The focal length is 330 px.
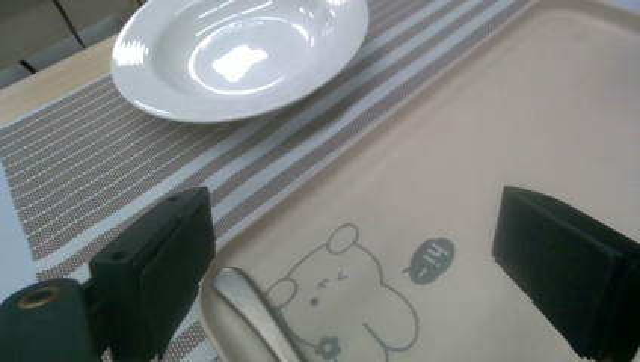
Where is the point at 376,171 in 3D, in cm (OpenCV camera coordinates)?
(3.7, -0.7, 21.5)

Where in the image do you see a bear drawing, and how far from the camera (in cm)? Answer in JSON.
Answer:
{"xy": [332, 300], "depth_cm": 17.6}

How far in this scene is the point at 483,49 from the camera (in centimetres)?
26.1

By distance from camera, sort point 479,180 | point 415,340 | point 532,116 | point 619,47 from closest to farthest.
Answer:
point 415,340 → point 479,180 → point 532,116 → point 619,47

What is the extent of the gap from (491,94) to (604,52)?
10.2cm

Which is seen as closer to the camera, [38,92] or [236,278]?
[236,278]

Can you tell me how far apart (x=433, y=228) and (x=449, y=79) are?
124 millimetres

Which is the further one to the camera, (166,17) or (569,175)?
(166,17)

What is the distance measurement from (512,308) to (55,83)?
448 millimetres

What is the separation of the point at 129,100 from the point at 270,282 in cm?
16.4

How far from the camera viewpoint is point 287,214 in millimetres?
203

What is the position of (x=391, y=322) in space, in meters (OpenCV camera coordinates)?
(0.037, 0.072, 0.168)

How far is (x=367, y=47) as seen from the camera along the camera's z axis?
284 millimetres

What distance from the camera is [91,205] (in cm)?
22.7

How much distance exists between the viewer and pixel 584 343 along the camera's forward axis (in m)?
0.07

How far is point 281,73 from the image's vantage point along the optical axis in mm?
272

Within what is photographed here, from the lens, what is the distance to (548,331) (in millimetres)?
160

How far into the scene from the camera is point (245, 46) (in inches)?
11.68
